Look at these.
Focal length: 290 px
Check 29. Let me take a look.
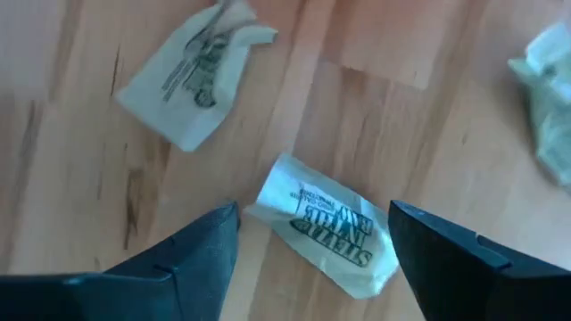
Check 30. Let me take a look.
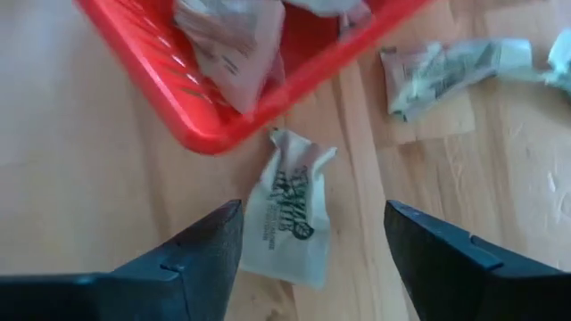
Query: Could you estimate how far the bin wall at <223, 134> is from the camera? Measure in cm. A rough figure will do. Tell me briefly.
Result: The camera is 7 cm from the bin wall at <223, 134>.
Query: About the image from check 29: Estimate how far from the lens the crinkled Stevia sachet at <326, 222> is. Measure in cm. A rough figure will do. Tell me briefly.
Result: Depth: 10 cm.
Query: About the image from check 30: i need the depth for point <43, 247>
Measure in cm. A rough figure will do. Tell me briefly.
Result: 12 cm, roughly.
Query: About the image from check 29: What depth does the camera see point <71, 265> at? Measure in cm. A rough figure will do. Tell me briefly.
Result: Close to 10 cm.
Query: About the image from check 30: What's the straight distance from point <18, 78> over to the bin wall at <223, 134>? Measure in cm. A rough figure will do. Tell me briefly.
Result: Roughly 12 cm in a straight line.
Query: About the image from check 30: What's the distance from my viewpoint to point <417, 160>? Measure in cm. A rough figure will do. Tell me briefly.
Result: It's roughly 12 cm from the lens.
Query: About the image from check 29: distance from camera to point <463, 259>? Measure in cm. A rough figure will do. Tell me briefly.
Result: The camera is 7 cm from point <463, 259>.
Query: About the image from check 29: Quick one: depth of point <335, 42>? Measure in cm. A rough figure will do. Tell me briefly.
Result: The depth is 11 cm.
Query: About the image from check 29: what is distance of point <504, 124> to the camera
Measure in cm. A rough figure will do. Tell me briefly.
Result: Somewhere near 11 cm.
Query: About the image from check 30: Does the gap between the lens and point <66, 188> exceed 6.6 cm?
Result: yes
